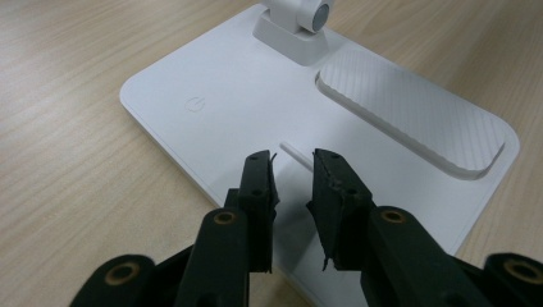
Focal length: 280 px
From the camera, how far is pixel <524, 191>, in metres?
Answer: About 0.130 metres
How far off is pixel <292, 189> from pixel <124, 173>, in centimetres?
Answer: About 8.2 centimetres
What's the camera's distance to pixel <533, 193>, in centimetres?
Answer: About 12.9 centimetres
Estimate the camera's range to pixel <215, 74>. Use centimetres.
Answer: About 15.2 centimetres
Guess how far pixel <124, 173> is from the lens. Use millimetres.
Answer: About 134 millimetres
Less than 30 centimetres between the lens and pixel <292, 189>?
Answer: Yes
